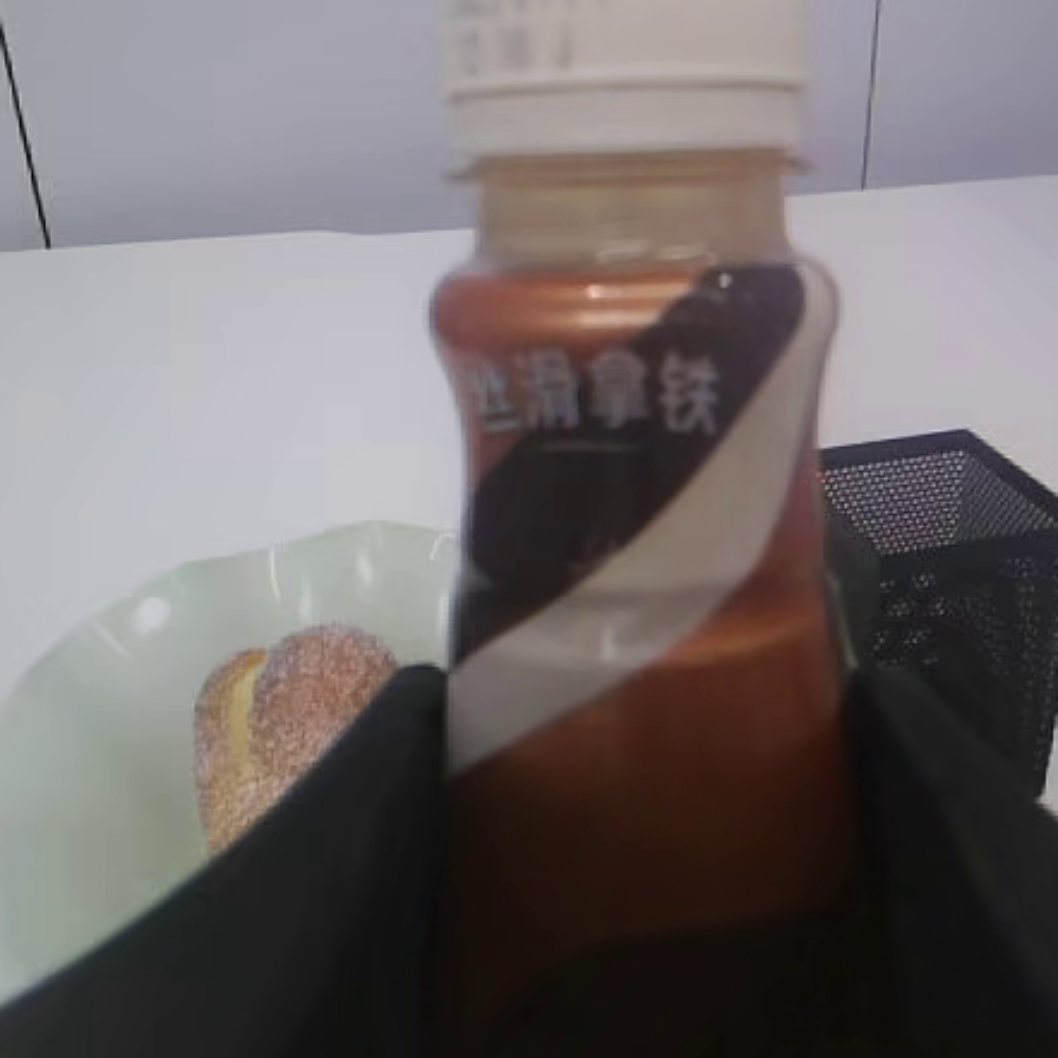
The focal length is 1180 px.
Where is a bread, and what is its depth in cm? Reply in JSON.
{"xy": [277, 704], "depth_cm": 36.4}
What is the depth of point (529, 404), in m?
0.09
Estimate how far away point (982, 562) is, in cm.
36.2
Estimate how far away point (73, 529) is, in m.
0.57
